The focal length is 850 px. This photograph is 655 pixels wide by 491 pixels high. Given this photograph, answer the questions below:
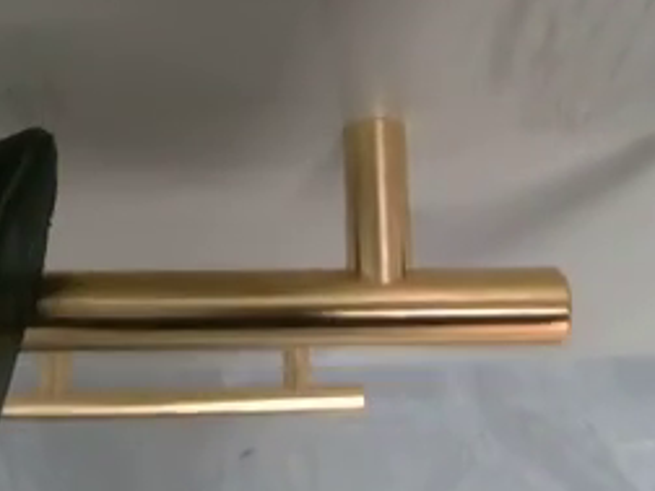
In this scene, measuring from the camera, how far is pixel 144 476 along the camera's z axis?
0.52m

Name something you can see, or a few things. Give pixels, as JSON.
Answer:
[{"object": "handle bar", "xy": [269, 300]}]

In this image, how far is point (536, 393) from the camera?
0.55m

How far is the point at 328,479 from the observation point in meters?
0.52

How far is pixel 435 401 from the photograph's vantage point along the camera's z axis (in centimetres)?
53.9

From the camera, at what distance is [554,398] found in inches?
21.53
